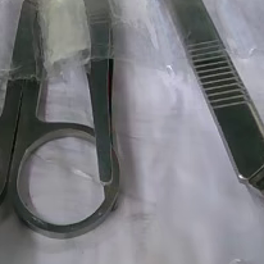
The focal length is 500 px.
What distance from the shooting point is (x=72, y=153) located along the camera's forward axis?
0.321 feet

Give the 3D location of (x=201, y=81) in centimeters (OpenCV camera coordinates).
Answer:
(1.5, -1.1, 11.2)

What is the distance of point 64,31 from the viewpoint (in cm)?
11.9

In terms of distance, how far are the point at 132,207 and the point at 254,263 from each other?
23mm

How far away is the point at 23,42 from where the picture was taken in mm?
116

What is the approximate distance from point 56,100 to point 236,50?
4.4cm

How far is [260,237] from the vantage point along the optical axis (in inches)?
3.51

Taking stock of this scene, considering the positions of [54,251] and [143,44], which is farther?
[143,44]

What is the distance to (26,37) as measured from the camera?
4.62 inches

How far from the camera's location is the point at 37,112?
0.343 ft

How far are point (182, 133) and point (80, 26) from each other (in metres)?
0.039

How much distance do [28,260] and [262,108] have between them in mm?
57

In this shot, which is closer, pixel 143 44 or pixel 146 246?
pixel 146 246

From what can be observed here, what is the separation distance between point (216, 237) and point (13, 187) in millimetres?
38

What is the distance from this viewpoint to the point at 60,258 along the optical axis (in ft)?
0.277

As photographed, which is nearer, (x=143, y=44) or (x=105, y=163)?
(x=105, y=163)

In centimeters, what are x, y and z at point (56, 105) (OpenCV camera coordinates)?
(-1.6, -0.6, 10.5)

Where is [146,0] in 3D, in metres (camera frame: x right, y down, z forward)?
(0.004, -0.034, 0.129)

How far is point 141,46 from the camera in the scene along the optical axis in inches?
4.64

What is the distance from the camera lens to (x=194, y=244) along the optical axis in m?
0.088

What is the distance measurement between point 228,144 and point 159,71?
0.024 m
